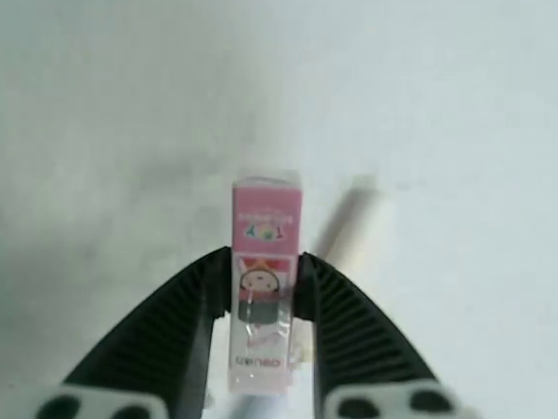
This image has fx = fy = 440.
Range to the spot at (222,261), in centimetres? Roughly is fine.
Estimated at 13cm.
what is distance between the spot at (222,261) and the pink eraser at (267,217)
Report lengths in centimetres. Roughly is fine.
Roughly 2cm.
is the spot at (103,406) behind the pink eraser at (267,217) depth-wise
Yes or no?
no
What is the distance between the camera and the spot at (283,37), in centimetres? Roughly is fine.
Estimated at 17cm.
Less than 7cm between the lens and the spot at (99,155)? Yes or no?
no
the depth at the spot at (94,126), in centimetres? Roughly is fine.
The depth is 17cm.
